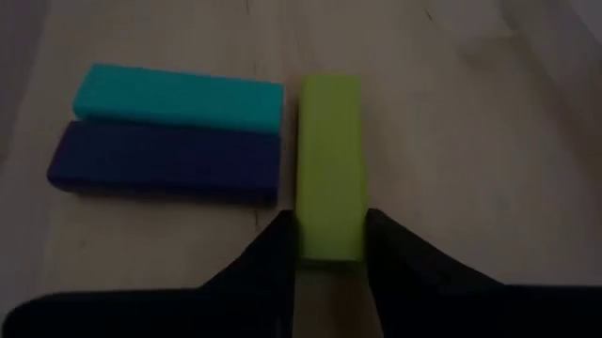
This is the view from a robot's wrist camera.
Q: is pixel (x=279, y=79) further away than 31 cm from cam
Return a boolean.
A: false
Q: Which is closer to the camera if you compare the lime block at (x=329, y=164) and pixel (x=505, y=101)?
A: the lime block at (x=329, y=164)
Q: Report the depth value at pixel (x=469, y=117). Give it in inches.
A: 5.4 in
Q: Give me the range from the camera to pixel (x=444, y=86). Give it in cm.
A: 14.5 cm
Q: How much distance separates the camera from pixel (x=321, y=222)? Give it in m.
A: 0.096 m
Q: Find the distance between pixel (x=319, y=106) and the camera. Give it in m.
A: 0.113 m
